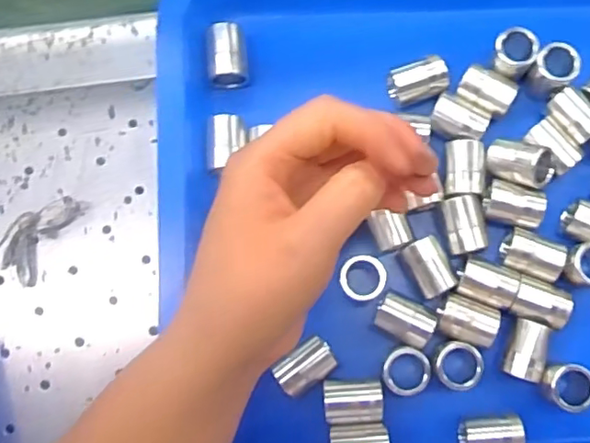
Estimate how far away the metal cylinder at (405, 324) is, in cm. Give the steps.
Opposite edges: (379, 304), (432, 336)
Real size ≈ 3.3 cm
Size in pixels = √((432 - 379)² + (336 - 304)²) = 62 px
Focal length ≈ 590 px
Depth = focal length × real size / size in pixels = 590 × 3.3 / 62 = 31.4 cm
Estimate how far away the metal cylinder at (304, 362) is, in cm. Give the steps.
Opposite edges: (279, 384), (330, 348)
Real size ≈ 3.3 cm
Size in pixels = √((330 - 279)² + (384 - 348)²) = 62 px
Depth = focal length × real size / size in pixels = 590 × 3.3 / 62 = 31.4 cm
